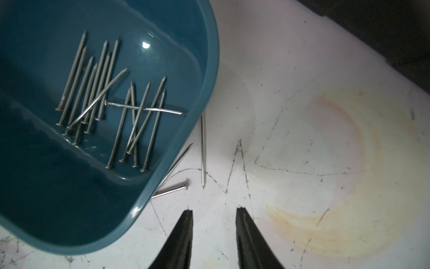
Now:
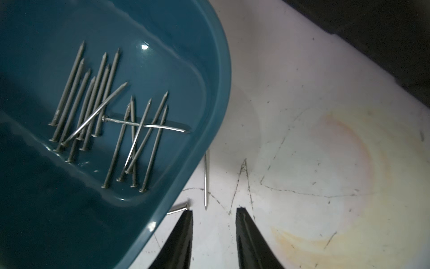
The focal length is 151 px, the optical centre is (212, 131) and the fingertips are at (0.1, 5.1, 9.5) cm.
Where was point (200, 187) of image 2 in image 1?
[198, 167]
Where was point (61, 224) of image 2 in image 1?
[69, 196]
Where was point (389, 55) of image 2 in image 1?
[377, 34]
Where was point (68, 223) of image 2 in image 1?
[75, 197]
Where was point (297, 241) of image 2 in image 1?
[290, 218]
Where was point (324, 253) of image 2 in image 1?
[317, 229]
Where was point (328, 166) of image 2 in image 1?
[320, 146]
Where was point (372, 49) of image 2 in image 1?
[361, 28]
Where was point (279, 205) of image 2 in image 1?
[273, 183]
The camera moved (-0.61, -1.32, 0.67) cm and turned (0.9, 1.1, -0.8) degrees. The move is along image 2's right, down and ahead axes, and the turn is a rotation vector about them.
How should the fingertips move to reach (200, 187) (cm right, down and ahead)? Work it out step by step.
Same point in image 1: (198, 167)
Lens distortion: small, but non-square pixels can throw off triangulation
Depth by eye ≈ 13.8 cm
Right of the camera ≈ -1.1 cm
Down from the camera ≈ 4.8 cm
From the fingertips = (right, down, depth) - fingertips = (-1.1, 4.8, 13.8) - (0.1, 5.1, 9.5) = (-1.2, -0.3, 4.3) cm
Would the fingertips close on that exact spot? no
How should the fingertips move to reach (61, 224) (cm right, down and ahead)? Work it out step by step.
Same point in image 1: (69, 196)
Lens distortion: small
Without the rotation = (69, 196) rotated by (-0.9, -1.1, 0.8) degrees = (61, 198)
Disparity in y = 198 - 224 = -26 px
Pixels from centre = 198 - 131 = 67 px
Depth = (focal length · move down - pixels from centre · move ahead) / disparity = (151 · (-1.32) - 67 · 0.67) / (-26) = (-199.32 - 44.89) / (-26) = -244.21 / (-26) = 9.4 cm
Right of the camera ≈ -9.5 cm
Down from the camera ≈ 5.4 cm
From the fingertips = (right, down, depth) - fingertips = (-9.5, 5.4, 9.4) - (0.1, 5.1, 9.5) = (-9.6, 0.3, -0.1) cm
Would the fingertips close on that exact spot? no
